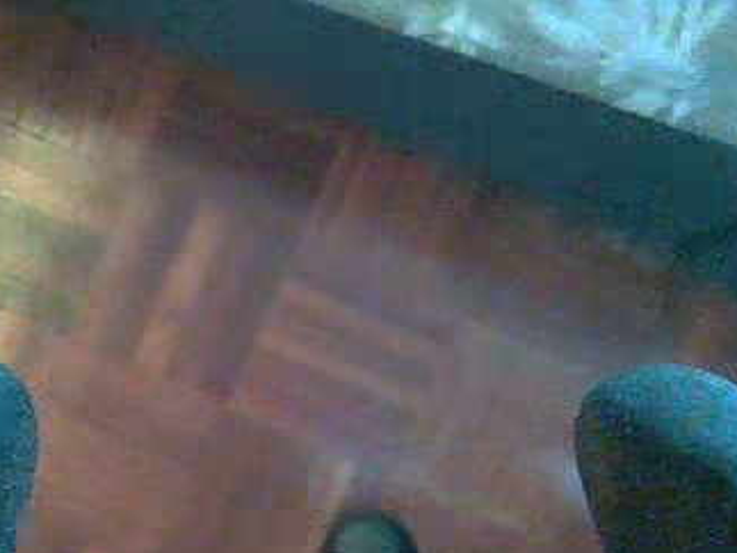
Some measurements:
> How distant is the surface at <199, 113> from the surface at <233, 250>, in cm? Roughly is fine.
Going straight from the surface at <233, 250> to the surface at <199, 113> covers 10 cm.
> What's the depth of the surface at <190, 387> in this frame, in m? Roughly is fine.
From where the picture was taken, the surface at <190, 387> is about 0.66 m away.
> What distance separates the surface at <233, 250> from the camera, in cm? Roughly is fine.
From where the picture was taken, the surface at <233, 250> is about 67 cm away.
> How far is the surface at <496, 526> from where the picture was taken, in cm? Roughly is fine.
The z-distance from the camera to the surface at <496, 526> is 67 cm.
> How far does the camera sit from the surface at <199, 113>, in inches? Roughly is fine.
From where the picture was taken, the surface at <199, 113> is about 26 in away.
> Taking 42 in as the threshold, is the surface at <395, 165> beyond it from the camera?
No.
